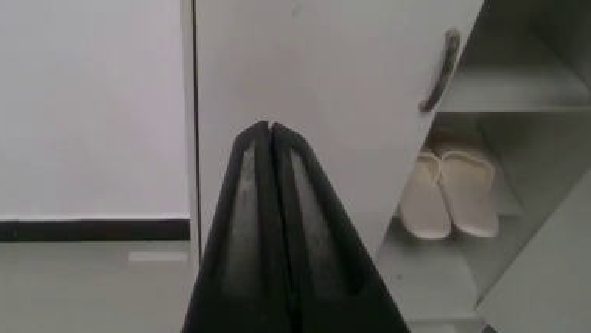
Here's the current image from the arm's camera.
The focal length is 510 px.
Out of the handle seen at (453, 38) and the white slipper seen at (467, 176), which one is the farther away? the white slipper
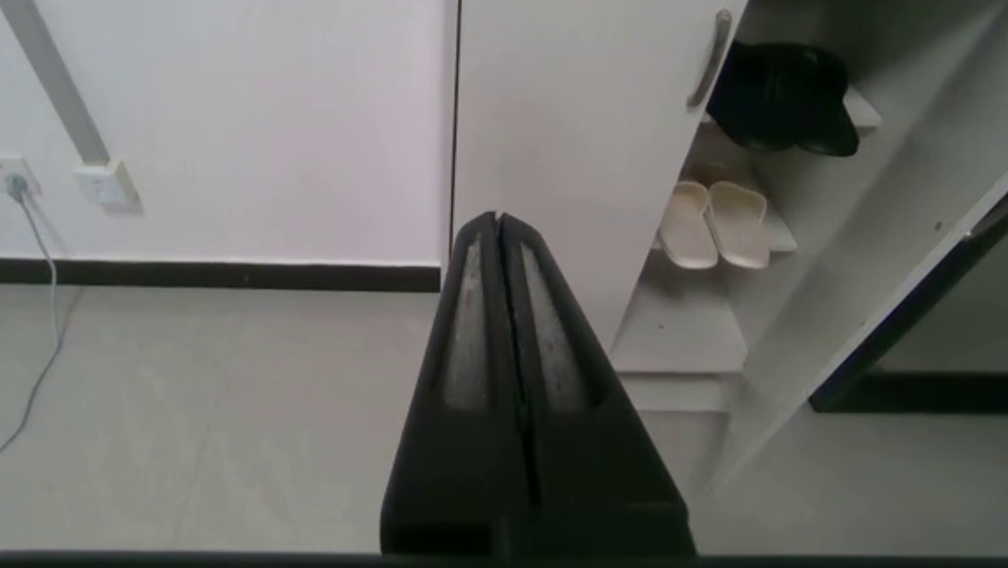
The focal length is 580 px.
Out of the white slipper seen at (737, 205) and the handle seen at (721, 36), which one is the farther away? the white slipper
